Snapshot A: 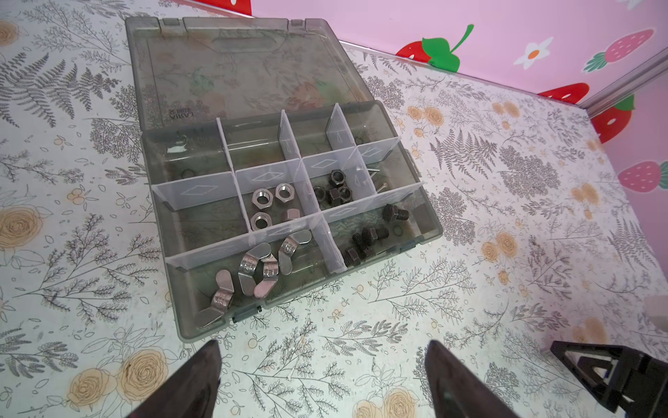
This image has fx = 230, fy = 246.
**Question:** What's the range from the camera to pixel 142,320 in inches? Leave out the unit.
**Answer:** 8.8

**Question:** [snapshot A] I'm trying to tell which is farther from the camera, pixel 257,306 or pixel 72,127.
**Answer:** pixel 72,127

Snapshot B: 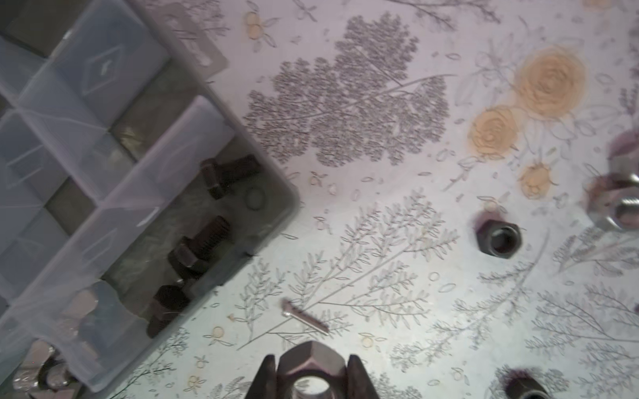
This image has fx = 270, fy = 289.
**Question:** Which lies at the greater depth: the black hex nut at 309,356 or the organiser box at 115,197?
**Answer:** organiser box

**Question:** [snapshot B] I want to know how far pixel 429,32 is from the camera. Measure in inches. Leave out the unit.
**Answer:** 6.7

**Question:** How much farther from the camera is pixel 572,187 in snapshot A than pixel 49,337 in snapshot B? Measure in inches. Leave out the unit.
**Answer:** 12.2

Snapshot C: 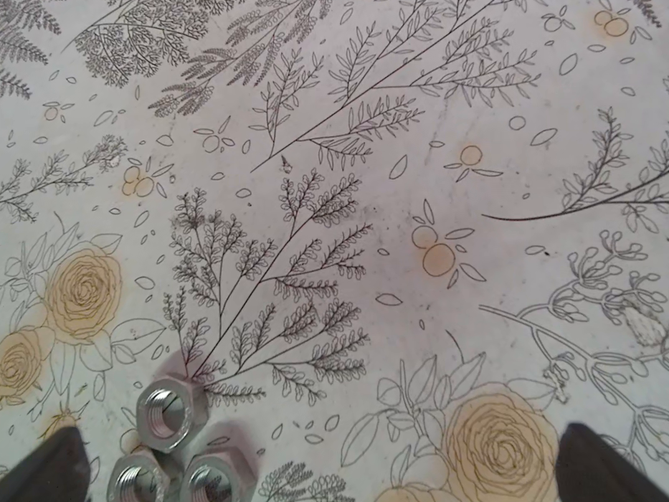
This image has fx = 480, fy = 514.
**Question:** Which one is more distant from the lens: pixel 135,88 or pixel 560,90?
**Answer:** pixel 135,88

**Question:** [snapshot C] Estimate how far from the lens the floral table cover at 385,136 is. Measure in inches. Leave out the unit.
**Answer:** 8.2

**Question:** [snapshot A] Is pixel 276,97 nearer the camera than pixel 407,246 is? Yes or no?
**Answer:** no

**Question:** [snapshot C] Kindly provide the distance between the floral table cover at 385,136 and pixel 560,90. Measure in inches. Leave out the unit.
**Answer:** 2.9

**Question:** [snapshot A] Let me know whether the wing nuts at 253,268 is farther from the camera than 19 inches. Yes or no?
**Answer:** no

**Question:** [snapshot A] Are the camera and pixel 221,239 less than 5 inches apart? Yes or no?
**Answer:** no

